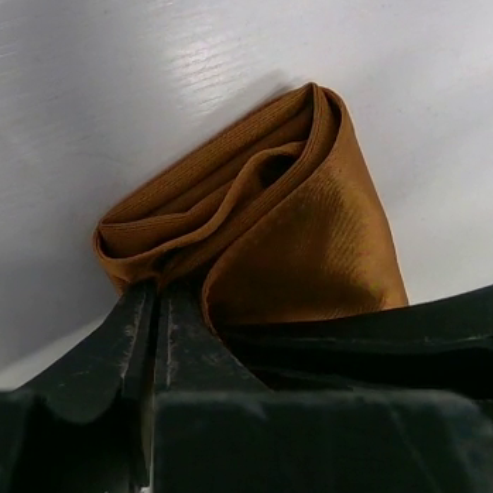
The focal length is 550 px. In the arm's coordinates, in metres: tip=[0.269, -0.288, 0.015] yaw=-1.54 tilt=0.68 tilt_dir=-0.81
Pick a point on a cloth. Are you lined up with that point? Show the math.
Cloth: at (270, 216)
Where the gripper would land, going straight down: (149, 281)
Error right in the image: about 0.026 m
Error up in the image: about 0.021 m
Image right, in the arm's axes = (cos(yaw), sin(yaw)) = (cos(-1.54), sin(-1.54)) = (0.031, -1.000)
Image up, in the arm's axes = (-sin(yaw), cos(yaw)) = (1.000, 0.031)
Move = error right * image right + error up * image up = 0.026 * (0.031, -1.000) + 0.021 * (1.000, 0.031) = (0.022, -0.025) m
New position = tip + move = (0.269, -0.288) + (0.022, -0.025) = (0.291, -0.313) m
Distance to move = sqrt(0.022^2 + (-0.025)^2) = 0.033 m
Lined up (within 0.02 m)? 0.033 >= 0.02, so no
